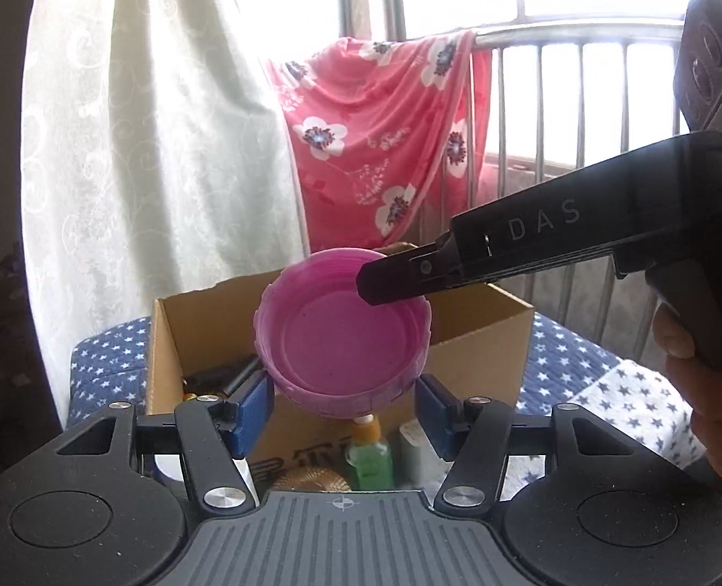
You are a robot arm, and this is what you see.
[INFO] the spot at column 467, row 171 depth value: 134.0 cm
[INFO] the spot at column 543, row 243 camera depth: 7.9 cm
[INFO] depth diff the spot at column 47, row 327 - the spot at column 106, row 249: -19.3 cm
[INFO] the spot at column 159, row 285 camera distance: 94.6 cm
